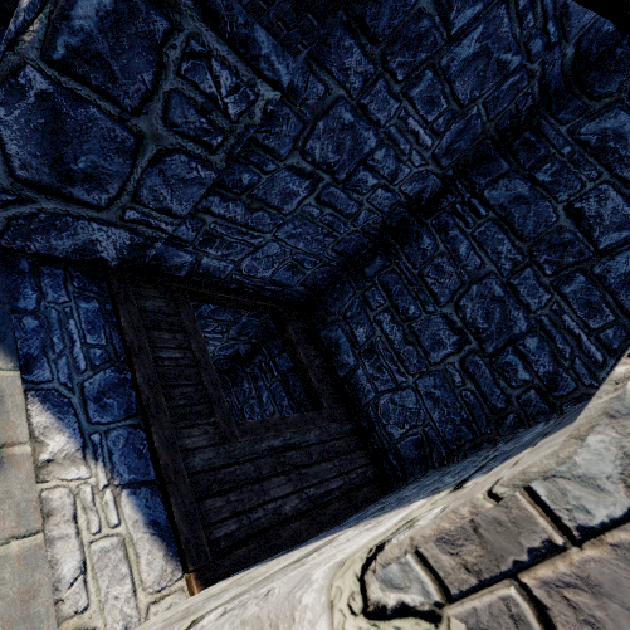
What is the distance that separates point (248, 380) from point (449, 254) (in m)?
3.83

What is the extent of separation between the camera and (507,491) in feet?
2.10

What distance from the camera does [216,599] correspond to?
1.44 metres

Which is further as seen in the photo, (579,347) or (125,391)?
(579,347)

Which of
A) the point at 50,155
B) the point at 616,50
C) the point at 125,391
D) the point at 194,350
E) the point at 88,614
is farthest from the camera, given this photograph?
the point at 616,50

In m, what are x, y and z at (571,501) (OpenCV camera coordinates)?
(0.37, 0.27, 0.58)

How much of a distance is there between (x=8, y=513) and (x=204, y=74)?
2.87 m

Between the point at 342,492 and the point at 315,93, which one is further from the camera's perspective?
the point at 342,492

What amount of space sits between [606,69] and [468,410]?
3910mm

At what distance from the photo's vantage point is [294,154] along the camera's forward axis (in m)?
3.74

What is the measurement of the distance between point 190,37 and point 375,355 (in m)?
4.07

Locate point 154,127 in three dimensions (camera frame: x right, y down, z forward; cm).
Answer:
(-111, -129, 282)

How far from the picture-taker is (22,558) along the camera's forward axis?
208 centimetres

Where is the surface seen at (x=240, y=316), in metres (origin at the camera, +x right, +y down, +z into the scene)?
(-1.08, 0.03, 5.81)

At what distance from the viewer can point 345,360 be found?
5.77m

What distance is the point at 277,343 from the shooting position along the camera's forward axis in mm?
6567

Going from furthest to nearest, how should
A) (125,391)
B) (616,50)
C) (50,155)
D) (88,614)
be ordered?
(616,50) → (125,391) → (50,155) → (88,614)

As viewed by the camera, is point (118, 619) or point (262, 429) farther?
point (262, 429)

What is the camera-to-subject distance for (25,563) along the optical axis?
6.83 ft

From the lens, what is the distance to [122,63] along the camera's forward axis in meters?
2.42

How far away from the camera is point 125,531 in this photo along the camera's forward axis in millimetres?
2602

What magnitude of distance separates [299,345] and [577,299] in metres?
3.28

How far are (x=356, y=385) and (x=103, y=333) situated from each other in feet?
11.0
